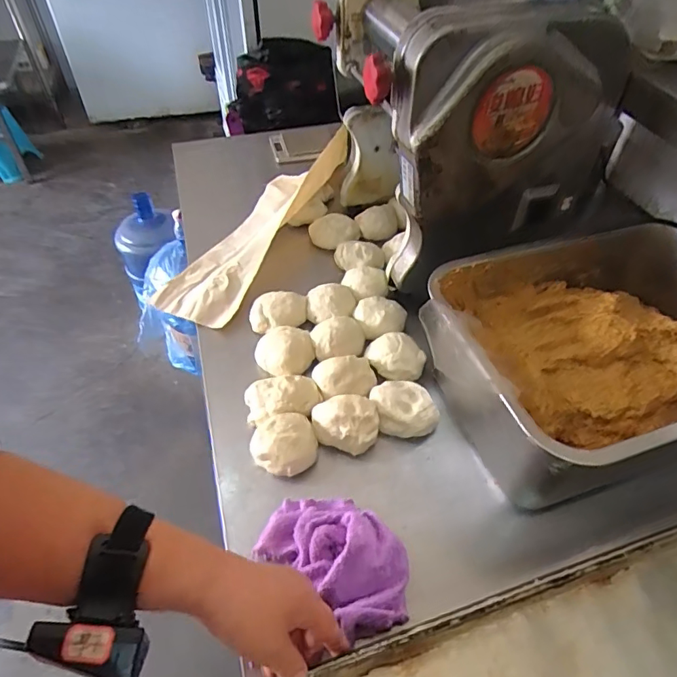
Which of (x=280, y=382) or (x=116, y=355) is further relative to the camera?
(x=116, y=355)

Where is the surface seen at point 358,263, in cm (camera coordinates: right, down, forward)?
(3.0, -11.4, 75.8)

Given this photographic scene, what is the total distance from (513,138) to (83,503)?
1.781 ft

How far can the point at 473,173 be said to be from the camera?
0.573 metres

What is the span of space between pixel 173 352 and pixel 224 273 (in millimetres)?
962

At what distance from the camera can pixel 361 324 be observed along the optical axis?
26.41 inches

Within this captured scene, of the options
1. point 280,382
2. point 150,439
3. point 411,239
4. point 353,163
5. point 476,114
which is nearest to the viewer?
point 476,114

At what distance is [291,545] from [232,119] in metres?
1.007

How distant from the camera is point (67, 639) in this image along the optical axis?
0.313 m

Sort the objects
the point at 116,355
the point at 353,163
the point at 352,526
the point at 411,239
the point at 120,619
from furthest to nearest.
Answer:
the point at 116,355 > the point at 353,163 > the point at 411,239 > the point at 352,526 > the point at 120,619

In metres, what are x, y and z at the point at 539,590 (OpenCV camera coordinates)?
(0.169, 0.212, 0.419)

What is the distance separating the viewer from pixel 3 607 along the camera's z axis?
1.070 metres

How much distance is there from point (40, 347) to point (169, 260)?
0.644m

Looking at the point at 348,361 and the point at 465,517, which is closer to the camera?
the point at 465,517

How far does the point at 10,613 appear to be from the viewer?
1070 mm

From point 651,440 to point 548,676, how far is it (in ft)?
0.684

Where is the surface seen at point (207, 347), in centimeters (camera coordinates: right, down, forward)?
(-18.2, 1.3, 69.6)

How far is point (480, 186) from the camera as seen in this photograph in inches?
23.24

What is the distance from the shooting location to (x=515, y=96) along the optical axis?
0.521 m

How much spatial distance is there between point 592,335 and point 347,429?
287 mm

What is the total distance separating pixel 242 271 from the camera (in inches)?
28.98

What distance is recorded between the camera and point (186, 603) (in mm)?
337

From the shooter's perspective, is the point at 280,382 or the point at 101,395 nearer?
the point at 280,382
